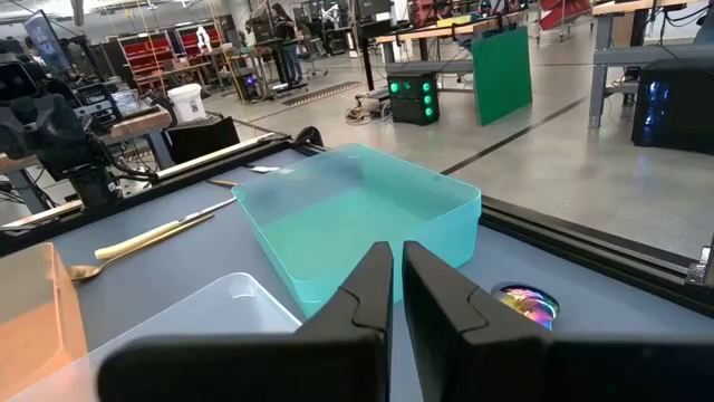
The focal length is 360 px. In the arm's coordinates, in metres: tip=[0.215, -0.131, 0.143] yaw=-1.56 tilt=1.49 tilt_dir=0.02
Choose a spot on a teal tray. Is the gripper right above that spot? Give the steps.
Teal tray: at (350, 199)
Going straight down, the gripper lands: below the image
Offset right in the image ≈ -0.045 m
Offset up in the image ≈ 0.369 m
Image right, in the arm's axes = (cos(yaw), sin(yaw)) = (cos(-1.56), sin(-1.56)) = (0.011, -1.000)
Image up, in the arm's axes = (-sin(yaw), cos(yaw)) = (1.000, 0.011)
Move = offset right × image right + offset up × image up = -0.045 × (0.011, -1.000) + 0.369 × (1.000, 0.011) = (0.369, 0.049) m
Goal = tip + move = (0.215, -0.131) + (0.369, 0.049) = (0.584, -0.082) m
Length of the move = √(0.369² + 0.049²) = 0.372 m
Lined up (within 0.02 m)? 0.372 ≥ 0.02, so no
